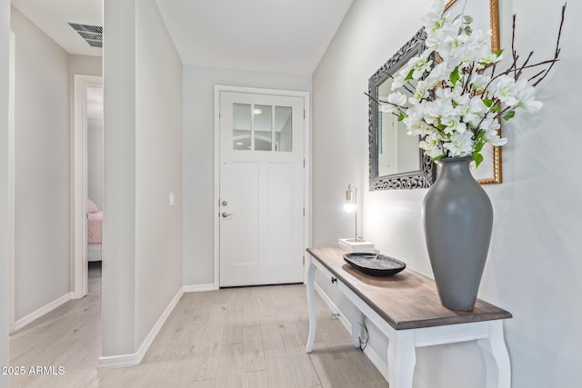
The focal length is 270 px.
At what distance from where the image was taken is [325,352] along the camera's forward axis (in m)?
1.81

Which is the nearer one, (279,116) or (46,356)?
(46,356)

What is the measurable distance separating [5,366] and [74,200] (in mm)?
2246

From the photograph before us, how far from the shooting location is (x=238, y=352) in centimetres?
183

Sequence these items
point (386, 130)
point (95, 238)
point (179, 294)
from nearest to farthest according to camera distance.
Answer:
point (386, 130)
point (179, 294)
point (95, 238)

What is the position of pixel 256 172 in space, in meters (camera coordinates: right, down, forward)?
(-0.40, -0.26, 3.14)

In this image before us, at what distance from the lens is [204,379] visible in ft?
5.12

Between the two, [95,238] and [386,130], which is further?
[95,238]

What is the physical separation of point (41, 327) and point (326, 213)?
259 centimetres

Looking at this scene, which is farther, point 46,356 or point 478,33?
point 46,356

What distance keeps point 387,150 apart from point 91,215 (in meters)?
4.46

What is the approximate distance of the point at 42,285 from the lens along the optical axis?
93.5 inches

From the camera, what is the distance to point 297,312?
8.05 ft

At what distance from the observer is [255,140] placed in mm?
3143

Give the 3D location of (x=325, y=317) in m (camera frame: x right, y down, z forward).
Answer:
(0.30, 1.08, 2.32)

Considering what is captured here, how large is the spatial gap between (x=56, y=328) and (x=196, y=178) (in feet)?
5.69

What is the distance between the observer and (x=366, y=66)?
182 cm

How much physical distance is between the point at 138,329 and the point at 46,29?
2704 mm

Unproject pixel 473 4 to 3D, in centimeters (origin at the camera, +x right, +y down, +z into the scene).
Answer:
(69, -71, 101)

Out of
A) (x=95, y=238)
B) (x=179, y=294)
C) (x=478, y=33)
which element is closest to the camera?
(x=478, y=33)

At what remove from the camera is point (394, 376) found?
0.81 meters

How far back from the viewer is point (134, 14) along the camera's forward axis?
167 cm

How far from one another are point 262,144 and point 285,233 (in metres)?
1.11
